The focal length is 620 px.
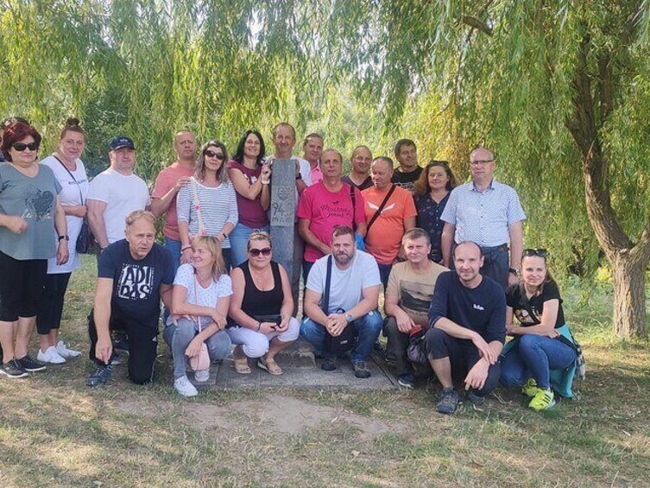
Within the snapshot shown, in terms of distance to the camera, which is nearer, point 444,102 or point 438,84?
point 438,84

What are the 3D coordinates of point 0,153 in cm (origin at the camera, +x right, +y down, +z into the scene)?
(-237, -66, 451)

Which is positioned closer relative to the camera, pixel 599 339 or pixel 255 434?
pixel 255 434

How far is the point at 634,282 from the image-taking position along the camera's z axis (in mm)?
6552

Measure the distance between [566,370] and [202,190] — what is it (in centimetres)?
301

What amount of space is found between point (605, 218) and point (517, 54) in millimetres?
2803

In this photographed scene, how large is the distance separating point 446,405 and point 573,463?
0.88 m

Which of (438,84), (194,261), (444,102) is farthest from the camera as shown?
(444,102)

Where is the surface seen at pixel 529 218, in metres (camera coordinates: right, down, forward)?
(2.12, -0.27, 6.53)

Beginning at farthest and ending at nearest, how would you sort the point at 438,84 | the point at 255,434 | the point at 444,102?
the point at 444,102
the point at 438,84
the point at 255,434

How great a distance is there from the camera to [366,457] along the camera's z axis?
339 cm

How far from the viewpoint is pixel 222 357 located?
14.8ft

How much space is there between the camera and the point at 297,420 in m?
3.87

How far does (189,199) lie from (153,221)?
0.54 metres

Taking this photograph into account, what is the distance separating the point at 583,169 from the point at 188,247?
4.07m

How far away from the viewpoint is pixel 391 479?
10.3 ft

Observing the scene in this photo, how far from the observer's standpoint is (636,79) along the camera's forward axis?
16.1 ft

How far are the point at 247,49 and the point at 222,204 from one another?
1839 mm

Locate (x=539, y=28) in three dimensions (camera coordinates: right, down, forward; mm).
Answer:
(1598, -1599, 4682)

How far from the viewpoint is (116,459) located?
318cm

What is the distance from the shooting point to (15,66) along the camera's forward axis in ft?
18.4

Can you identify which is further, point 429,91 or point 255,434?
point 429,91

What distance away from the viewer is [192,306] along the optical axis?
434 centimetres
